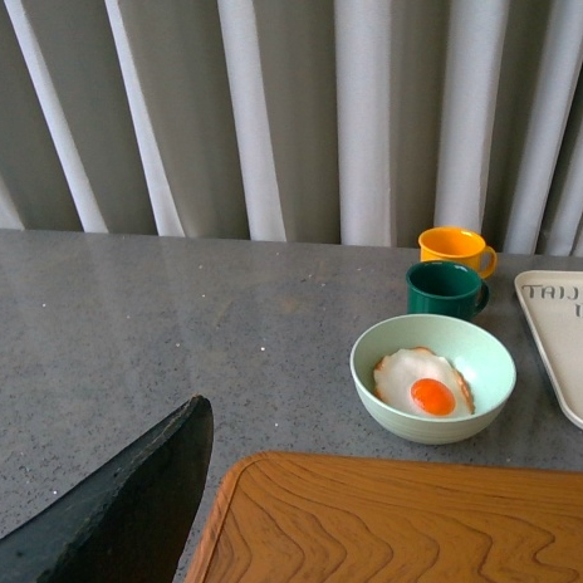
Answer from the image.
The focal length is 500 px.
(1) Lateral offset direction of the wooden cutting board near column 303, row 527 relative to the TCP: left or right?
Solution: Looks like left.
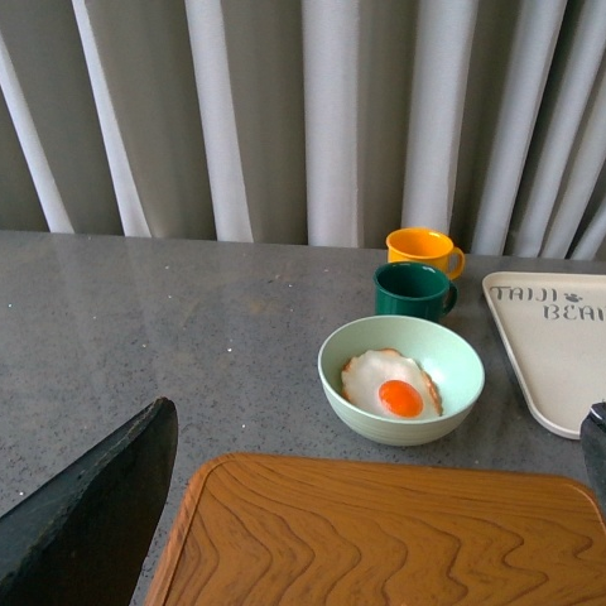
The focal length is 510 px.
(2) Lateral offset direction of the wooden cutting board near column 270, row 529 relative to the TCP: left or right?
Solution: Looks like left.
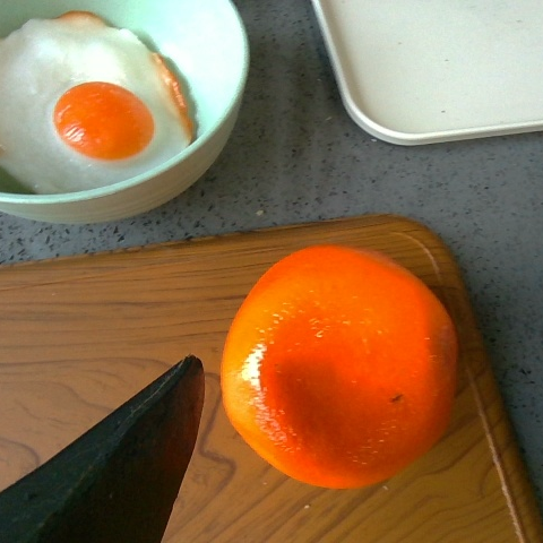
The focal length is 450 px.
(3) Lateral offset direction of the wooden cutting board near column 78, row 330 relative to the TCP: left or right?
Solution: Looks like left.
